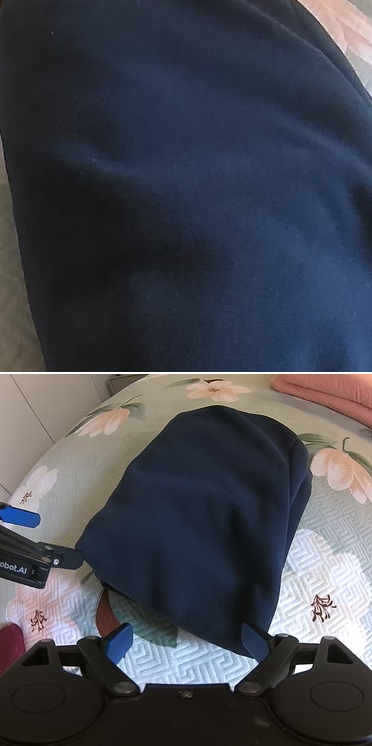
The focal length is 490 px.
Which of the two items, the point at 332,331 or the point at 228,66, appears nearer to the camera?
the point at 332,331

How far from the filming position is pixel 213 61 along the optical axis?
0.236 m

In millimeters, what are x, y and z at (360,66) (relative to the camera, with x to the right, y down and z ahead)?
(147, -105, 393)

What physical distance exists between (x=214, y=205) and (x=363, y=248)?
8.0 centimetres

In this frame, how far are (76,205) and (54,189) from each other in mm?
12

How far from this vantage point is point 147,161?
192mm

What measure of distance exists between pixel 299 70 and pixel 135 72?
0.282 feet

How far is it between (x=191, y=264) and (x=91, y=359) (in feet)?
0.161

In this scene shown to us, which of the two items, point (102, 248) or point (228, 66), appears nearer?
point (102, 248)

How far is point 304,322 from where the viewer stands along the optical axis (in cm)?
18.7

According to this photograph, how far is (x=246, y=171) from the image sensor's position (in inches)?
8.02

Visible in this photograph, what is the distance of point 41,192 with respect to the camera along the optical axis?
189mm

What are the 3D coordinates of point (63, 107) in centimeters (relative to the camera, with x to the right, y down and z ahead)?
(-4.9, -3.4, 20.3)

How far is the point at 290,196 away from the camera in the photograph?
20.7 centimetres

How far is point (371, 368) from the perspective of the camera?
0.202 meters

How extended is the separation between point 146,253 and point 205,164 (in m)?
0.046

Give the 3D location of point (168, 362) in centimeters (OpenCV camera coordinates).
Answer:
(-0.5, 5.8, 15.8)

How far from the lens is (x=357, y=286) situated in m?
0.210

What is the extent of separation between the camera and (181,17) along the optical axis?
24.9cm
